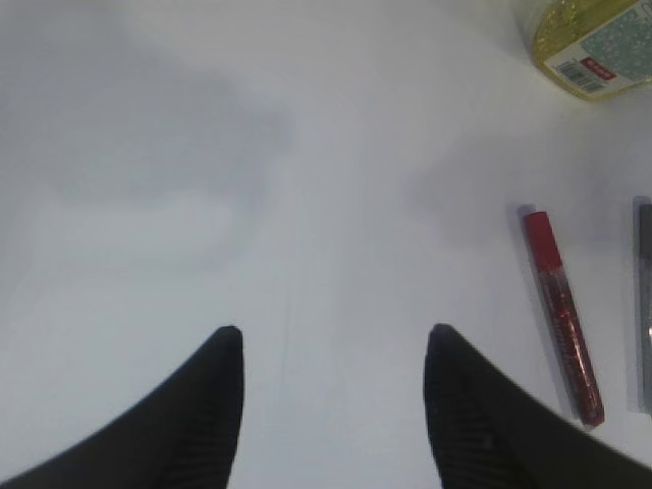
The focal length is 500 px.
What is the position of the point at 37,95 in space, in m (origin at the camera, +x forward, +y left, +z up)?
(0.265, 0.152, 0.069)

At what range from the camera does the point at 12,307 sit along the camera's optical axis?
264 mm

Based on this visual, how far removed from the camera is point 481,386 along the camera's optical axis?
0.089m

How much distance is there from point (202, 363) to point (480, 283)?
8.88 inches

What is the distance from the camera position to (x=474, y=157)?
29.3cm

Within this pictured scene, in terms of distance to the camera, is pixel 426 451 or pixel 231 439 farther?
pixel 426 451

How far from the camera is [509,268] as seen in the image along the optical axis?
11.58 inches

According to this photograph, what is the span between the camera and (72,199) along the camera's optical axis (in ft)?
0.877

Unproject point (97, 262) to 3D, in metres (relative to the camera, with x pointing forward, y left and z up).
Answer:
(0.269, 0.122, -0.018)

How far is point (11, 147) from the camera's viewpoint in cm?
26.4

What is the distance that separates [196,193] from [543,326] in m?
0.213

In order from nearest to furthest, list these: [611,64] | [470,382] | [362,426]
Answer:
[470,382], [611,64], [362,426]

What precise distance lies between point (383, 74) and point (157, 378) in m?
0.210

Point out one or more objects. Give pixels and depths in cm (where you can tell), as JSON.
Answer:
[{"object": "red glue pen", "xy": [561, 312], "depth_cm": 28.5}, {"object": "grey glue pen", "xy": [644, 294]}]

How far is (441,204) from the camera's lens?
290mm

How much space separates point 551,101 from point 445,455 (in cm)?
25.4

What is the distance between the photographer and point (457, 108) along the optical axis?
11.51 inches
